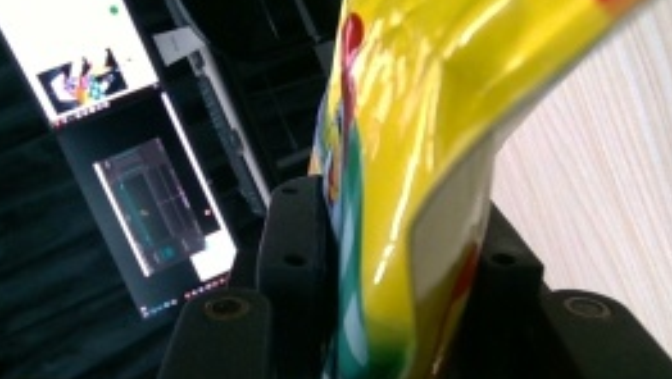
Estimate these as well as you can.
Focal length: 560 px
Query: Give me the range from the camera to point [111, 344].
Result: 2.12 m
Query: So how far away from us is point [78, 65] in this picture?
Result: 1.66 m
Query: I'd like the distance from the camera to point [642, 231].
Result: 0.32 m
